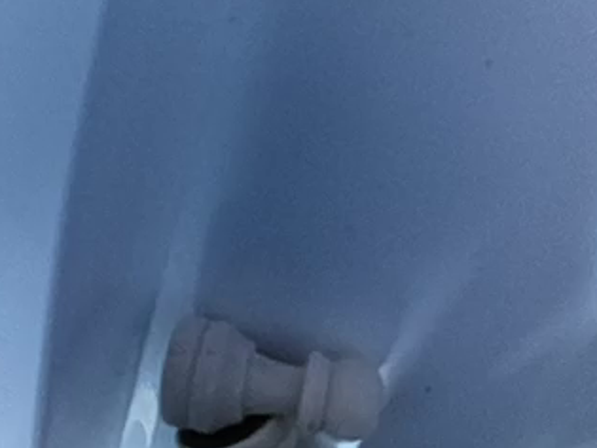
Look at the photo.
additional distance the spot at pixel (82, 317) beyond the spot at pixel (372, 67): 23 mm
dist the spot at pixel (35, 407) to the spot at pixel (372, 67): 83 mm
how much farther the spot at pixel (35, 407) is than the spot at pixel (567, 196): 33 mm
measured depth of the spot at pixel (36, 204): 88 mm
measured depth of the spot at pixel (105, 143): 82 mm
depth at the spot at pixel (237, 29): 73 mm
